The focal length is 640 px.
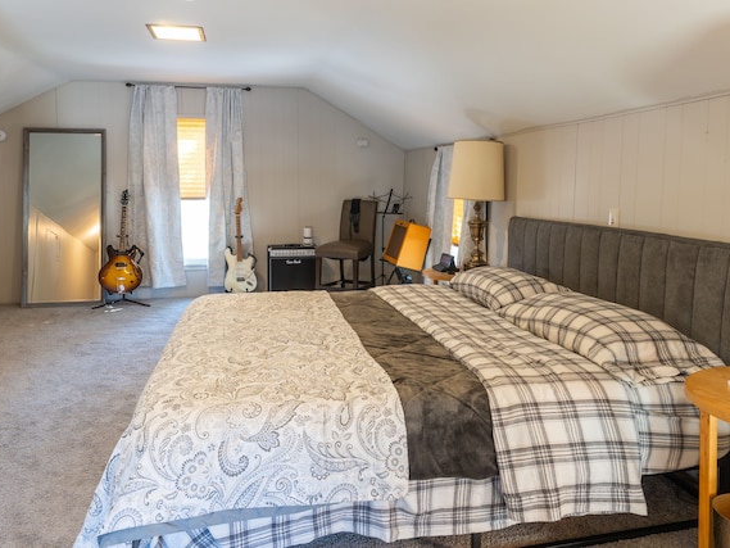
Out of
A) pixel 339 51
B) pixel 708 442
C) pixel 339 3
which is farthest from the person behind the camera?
pixel 339 51

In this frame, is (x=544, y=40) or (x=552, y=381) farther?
(x=544, y=40)

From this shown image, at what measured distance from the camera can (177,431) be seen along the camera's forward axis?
172 centimetres

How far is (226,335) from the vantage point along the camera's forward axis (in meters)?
2.59

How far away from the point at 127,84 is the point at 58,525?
487 centimetres

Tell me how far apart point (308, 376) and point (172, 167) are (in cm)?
474

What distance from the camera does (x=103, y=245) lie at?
20.1 ft

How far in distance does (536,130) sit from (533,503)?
7.96 feet

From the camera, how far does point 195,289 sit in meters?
6.54

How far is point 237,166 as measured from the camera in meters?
6.37

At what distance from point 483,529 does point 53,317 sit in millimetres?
4701

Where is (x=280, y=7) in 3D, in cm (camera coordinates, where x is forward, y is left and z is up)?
(359, 48, 151)

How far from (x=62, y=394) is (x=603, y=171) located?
314 cm

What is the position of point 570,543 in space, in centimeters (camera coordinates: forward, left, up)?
(207, -67, -88)

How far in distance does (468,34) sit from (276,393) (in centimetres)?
204

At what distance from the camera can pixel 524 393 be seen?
196 cm

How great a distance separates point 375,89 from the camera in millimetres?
4976

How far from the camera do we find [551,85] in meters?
3.08

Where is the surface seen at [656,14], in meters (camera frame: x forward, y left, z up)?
(2.09, -0.96, 0.86)

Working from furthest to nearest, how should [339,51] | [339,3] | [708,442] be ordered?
[339,51] → [339,3] → [708,442]

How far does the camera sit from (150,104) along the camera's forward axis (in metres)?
6.14

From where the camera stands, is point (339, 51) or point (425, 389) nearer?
point (425, 389)

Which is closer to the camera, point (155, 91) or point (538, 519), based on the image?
point (538, 519)
